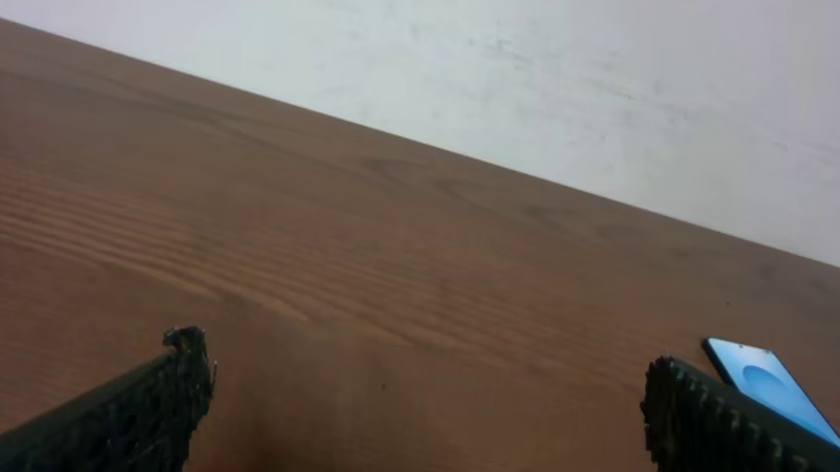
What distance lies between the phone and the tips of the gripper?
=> 43.3 centimetres
